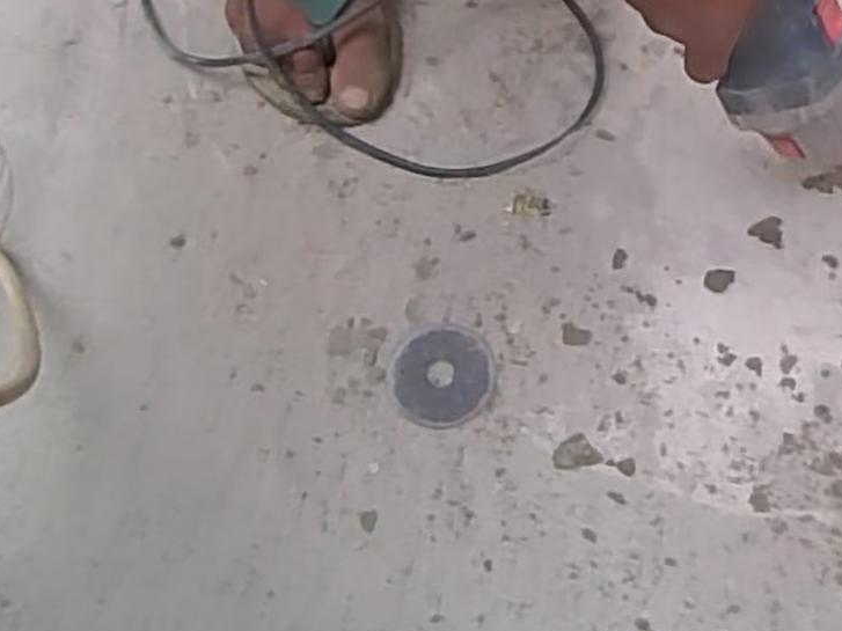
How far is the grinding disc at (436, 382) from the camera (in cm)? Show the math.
Edge pixels: (390, 376), (495, 376)
Real size: about 6.1 cm
Size in the image = 495 - 390 = 105 px
Focal length: about 920 px
Distance from the camera = focal length * real size / size in the image = 920 * 6.1 / 105 = 53.4 cm
